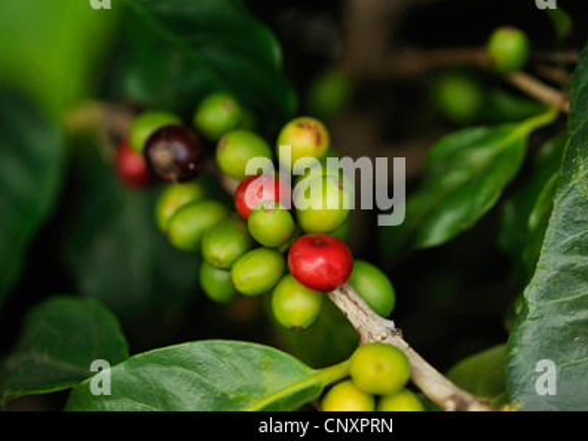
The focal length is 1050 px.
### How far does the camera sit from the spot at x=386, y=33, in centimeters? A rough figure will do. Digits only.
34

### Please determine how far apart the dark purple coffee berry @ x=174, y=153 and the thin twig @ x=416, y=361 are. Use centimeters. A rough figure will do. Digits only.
8

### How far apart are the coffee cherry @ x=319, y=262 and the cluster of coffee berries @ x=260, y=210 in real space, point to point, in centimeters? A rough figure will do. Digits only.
2

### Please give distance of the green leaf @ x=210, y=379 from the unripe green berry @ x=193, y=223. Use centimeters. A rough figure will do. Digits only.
4

